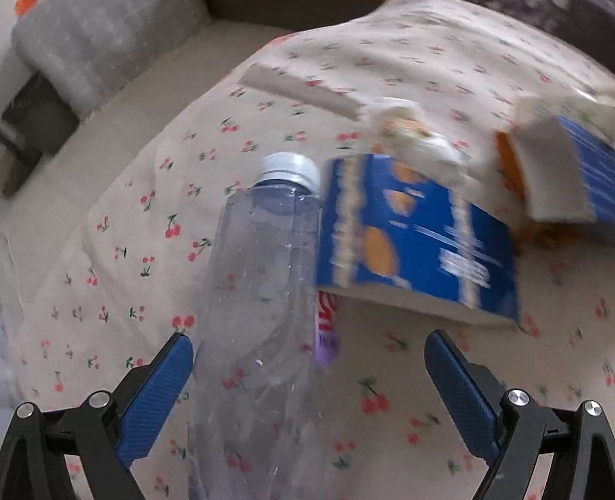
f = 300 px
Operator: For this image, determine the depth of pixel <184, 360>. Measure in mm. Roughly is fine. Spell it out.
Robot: One hundred one millimetres
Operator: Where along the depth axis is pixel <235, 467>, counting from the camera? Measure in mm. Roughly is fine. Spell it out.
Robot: One hundred twenty millimetres
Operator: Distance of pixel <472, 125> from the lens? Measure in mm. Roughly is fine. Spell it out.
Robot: One hundred seventy-four millimetres
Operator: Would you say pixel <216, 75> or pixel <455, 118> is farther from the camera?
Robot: Pixel <216, 75>
